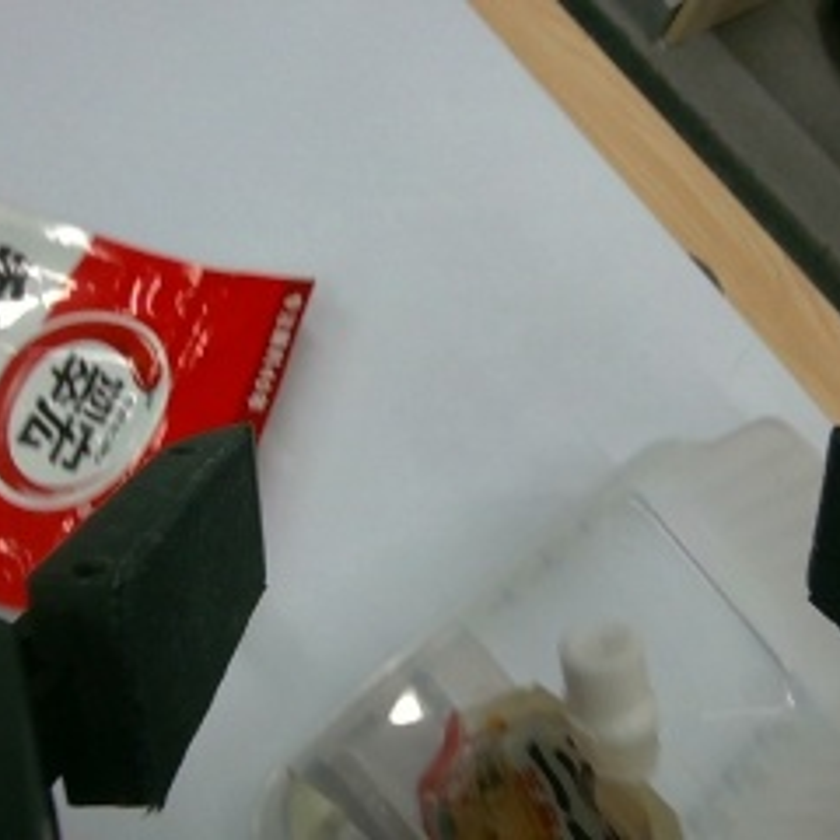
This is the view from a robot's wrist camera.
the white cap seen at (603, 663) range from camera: 149mm.
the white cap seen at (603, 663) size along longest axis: 32mm.
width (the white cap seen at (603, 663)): 16mm.
